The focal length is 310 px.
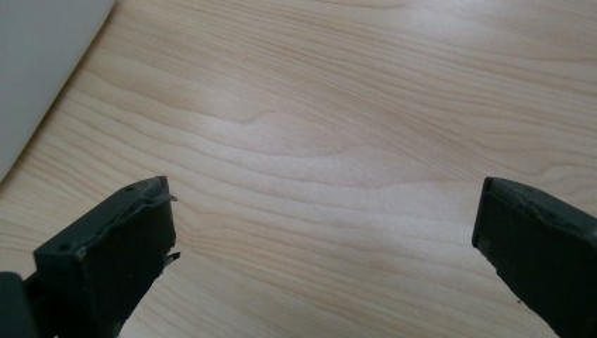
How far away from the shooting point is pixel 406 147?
162 mm

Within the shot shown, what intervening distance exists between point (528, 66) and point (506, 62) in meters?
0.012

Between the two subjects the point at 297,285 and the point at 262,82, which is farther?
the point at 262,82

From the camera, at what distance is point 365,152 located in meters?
0.162

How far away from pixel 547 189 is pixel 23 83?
0.888 ft

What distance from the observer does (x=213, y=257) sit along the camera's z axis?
151 mm

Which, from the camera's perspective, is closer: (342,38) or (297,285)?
(297,285)

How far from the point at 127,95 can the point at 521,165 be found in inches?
8.67

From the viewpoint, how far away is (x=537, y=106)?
0.540ft

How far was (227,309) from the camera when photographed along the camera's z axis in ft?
0.474

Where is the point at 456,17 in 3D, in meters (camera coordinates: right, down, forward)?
(0.095, -0.091, 0.182)

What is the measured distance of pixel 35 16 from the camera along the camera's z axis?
0.150 metres

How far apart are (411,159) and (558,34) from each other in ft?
0.386

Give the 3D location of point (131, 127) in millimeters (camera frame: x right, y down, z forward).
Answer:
(-94, -23, 172)

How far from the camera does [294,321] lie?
142mm

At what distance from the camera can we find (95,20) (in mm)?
182

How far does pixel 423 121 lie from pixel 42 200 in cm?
20.9

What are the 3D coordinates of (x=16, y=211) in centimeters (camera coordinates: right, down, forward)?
(-15.0, 2.3, 16.2)

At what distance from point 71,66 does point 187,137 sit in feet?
0.274

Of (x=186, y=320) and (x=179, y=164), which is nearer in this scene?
(x=186, y=320)

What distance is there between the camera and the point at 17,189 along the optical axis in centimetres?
16.6
